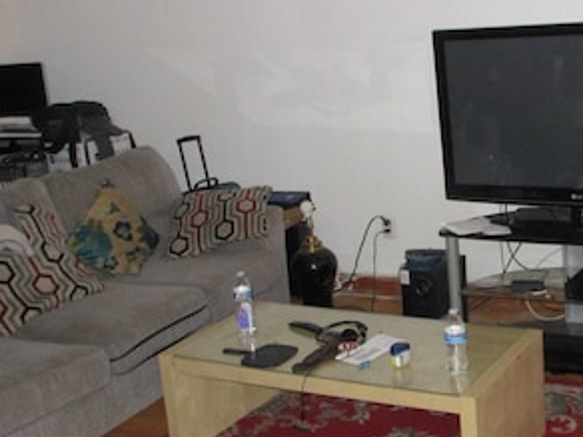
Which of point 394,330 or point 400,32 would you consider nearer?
point 394,330

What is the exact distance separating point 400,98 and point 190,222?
1181 millimetres

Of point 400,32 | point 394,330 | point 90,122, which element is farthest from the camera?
point 90,122

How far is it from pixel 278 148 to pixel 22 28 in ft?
6.18

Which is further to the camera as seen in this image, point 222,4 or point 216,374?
point 222,4

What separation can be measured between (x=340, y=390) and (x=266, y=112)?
96.8 inches

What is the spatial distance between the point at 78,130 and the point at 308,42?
1453 mm

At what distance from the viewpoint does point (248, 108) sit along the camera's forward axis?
203 inches

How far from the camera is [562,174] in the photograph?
3835 millimetres

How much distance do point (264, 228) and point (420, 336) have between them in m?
1.40

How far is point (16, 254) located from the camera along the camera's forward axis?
12.6 feet

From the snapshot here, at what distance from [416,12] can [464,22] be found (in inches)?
9.9

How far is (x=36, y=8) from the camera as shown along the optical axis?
19.0ft

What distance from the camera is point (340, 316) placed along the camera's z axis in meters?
3.48

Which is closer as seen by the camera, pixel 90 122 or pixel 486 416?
pixel 486 416

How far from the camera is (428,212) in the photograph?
471 cm

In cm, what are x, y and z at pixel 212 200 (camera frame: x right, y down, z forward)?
(-36, -9, 452)

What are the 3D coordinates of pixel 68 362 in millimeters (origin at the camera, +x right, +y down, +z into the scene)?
(-742, 486, 3312)

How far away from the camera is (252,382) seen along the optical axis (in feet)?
10.2

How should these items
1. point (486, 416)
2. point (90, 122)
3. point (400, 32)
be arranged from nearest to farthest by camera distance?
point (486, 416)
point (400, 32)
point (90, 122)

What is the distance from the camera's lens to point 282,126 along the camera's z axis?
16.6 feet

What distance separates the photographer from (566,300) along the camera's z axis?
384 cm

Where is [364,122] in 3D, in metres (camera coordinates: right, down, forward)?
(0.37, -0.49, 4.78)
